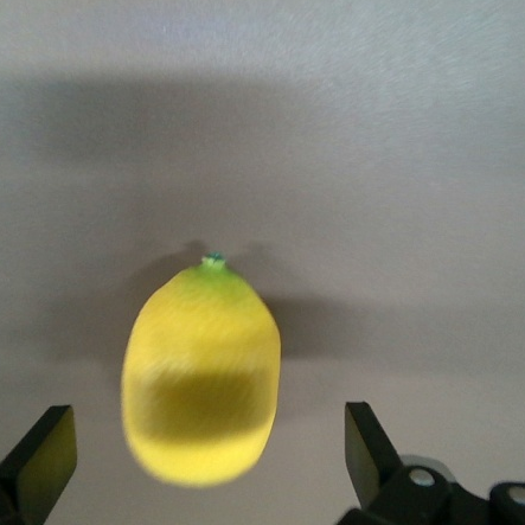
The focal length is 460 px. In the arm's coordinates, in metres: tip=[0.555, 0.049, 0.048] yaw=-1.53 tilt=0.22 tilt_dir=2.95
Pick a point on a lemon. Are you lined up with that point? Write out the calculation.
Lemon: at (203, 356)
Going straight down, the gripper lands at: (210, 409)
Gap right in the image ≈ -0.002 m
Gap up in the image ≈ 0.025 m
Image right, in the arm's axes = (cos(yaw), sin(yaw)) = (cos(-1.53), sin(-1.53)) = (0.041, -0.999)
Image up, in the arm's axes = (-sin(yaw), cos(yaw)) = (0.999, 0.041)
Move = gap right × image right + gap up × image up = -0.002 × (0.041, -0.999) + 0.025 × (0.999, 0.041) = (0.025, 0.003) m
New position = tip + move = (0.555, 0.049) + (0.025, 0.003) = (0.580, 0.052) m
Distance to move = √(0.025² + 0.003²) = 0.025 m
Lined up (within 0.02 m)? 0.025 ≥ 0.02, so no
